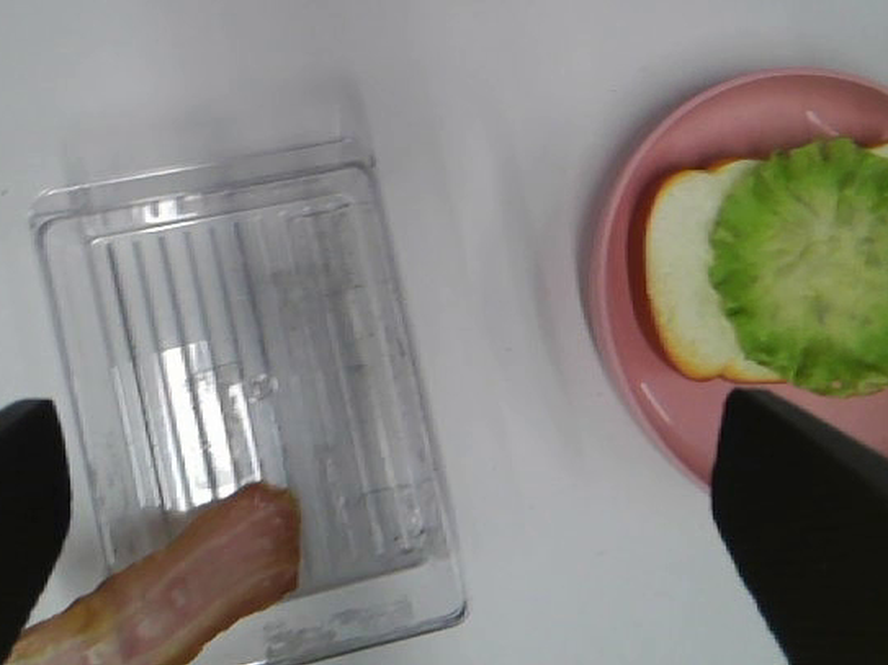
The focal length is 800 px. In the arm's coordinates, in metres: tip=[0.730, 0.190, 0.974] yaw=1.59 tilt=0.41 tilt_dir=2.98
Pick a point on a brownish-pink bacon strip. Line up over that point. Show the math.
Brownish-pink bacon strip: at (233, 564)
Spot straight below the gripper: (336, 331)
Offset right in the picture ≈ -0.042 m
Offset up in the picture ≈ -0.097 m
Picture right, in the arm's axes = (cos(yaw), sin(yaw)) = (cos(1.59), sin(1.59)) = (-0.019, 1.000)
Picture up, in the arm's axes = (-sin(yaw), cos(yaw)) = (-1.000, -0.019)
Move = offset right × picture right + offset up × picture up = -0.042 × (-0.019, 1.000) + (-0.097) × (-1.000, -0.019) = (0.098, -0.040) m
Target = tip + move = (0.730, 0.190) + (0.098, -0.040) = (0.828, 0.150) m
Distance to move = √(0.098² + (-0.040)²) = 0.106 m
Lined up already (within 0.02 m)? 0.106 ≥ 0.02, so no
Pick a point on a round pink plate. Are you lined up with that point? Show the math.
Round pink plate: at (751, 115)
Spot straight below the gripper: (336, 331)
Offset right in the picture ≈ 0.193 m
Offset up in the picture ≈ 0.103 m
Picture right, in the arm's axes = (cos(yaw), sin(yaw)) = (cos(1.59), sin(1.59)) = (-0.019, 1.000)
Picture up, in the arm's axes = (-sin(yaw), cos(yaw)) = (-1.000, -0.019)
Move = offset right × picture right + offset up × picture up = 0.193 × (-0.019, 1.000) + 0.103 × (-1.000, -0.019) = (-0.107, 0.191) m
Target = tip + move = (0.730, 0.190) + (-0.107, 0.191) = (0.623, 0.381) m
Distance to move = √((-0.107)² + 0.191²) = 0.219 m
Lined up (within 0.02 m)? 0.219 ≥ 0.02, so no
